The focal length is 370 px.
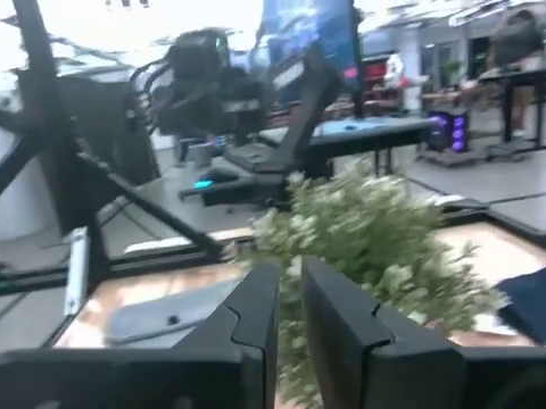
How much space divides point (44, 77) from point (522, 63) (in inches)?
196.82

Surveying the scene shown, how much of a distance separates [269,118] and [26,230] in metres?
3.983

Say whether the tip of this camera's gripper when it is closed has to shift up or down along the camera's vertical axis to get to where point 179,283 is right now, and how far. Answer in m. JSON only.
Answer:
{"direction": "down", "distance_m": 0.116}

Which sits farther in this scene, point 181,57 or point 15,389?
point 181,57

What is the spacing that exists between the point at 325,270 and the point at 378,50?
524.9 cm

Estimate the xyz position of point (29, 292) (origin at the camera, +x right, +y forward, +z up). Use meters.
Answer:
(-0.469, 0.681, -0.169)

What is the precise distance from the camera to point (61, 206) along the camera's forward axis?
0.631 meters

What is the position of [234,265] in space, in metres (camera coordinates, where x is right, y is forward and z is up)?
(-0.069, 0.663, -0.109)

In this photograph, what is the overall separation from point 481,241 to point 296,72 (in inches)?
16.67

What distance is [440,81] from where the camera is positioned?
4.737 m

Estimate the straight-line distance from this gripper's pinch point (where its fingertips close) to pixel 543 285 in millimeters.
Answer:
485

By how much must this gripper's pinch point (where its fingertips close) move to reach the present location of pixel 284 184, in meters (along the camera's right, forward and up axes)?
(0.015, 0.545, 0.054)

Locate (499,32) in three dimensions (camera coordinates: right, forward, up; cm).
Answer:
(252.5, 424.1, 192.4)

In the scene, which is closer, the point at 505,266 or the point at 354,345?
the point at 354,345

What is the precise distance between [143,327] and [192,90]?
31.9cm

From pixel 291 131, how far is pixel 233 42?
24.9 cm

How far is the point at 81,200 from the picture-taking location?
2.075 ft

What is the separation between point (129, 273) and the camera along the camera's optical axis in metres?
0.677

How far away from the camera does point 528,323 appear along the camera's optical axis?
1.334ft

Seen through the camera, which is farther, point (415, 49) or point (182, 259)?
point (415, 49)

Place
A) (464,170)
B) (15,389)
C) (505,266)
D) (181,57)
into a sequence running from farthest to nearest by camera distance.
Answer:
(464,170)
(505,266)
(181,57)
(15,389)

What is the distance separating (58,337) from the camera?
0.500 meters

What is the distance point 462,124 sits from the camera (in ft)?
14.825

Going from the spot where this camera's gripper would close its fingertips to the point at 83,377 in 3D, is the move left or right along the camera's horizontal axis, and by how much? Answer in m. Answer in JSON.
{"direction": "left", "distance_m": 0.023}

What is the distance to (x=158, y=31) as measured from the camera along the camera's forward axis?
3.387 m

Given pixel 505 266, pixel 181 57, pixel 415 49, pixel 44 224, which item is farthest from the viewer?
pixel 415 49

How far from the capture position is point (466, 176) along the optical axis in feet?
13.096
